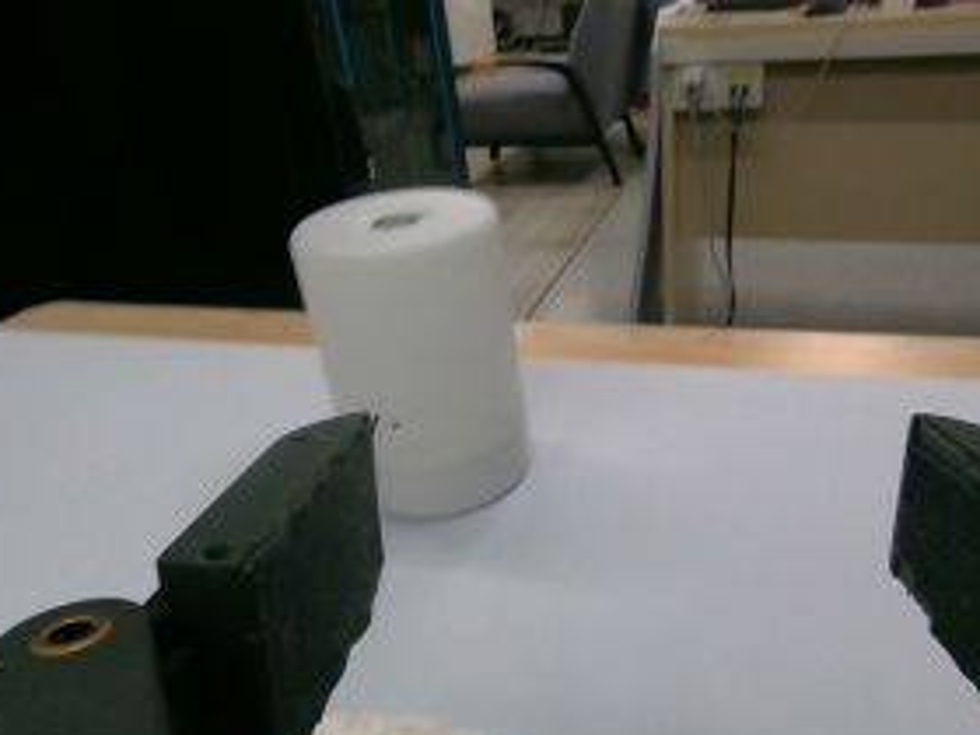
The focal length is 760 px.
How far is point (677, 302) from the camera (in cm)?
173.9
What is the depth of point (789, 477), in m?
0.334
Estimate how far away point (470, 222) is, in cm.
28.9
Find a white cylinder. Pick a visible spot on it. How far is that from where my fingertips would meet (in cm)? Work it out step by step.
Where the fingertips would meet: at (636, 463), depth ≈ 11.2 cm
White cylinder: at (400, 260), depth ≈ 27.2 cm
Ahead = object depth - fingertip depth = 27.2 - 11.2 = 16.0 cm
Right of the fingertips ≈ -7.2 cm
Down from the fingertips ≈ -6.3 cm
Total distance = sqrt(ahead^2 + right^2 + down^2) = sqrt(16.0^2 + (-7.2)^2 + (-6.3)^2) = 18.6 cm
